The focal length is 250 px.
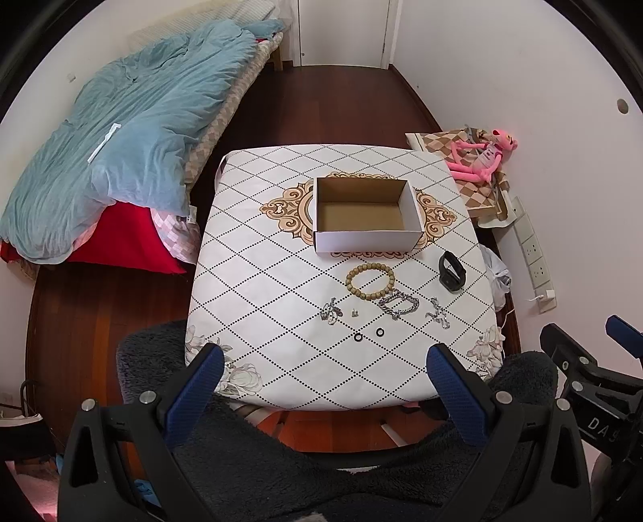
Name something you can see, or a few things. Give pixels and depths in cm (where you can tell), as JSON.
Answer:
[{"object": "table", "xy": [257, 257], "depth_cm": 43.5}, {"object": "bead bracelet", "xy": [371, 281]}]

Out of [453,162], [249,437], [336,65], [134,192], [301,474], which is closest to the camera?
[301,474]

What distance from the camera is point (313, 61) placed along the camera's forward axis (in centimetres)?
174.2

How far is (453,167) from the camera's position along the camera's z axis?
83.3cm

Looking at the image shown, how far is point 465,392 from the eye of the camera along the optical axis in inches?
2.81

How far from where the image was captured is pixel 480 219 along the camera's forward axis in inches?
30.40

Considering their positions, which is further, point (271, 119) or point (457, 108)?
point (271, 119)

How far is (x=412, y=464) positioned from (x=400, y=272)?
0.33 meters

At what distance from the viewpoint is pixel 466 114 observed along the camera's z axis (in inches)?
35.88

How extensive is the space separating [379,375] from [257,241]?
31.7cm

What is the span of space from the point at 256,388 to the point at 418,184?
0.53m

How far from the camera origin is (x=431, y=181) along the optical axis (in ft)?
1.71

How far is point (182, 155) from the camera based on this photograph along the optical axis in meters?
0.48

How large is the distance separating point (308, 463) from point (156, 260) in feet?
2.22

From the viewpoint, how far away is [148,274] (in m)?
0.90

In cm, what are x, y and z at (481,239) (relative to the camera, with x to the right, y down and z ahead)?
(69.0, -14.5, 91.3)

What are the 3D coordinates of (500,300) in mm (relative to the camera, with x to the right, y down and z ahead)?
(661, 105, 749)

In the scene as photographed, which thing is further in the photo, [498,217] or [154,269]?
[498,217]
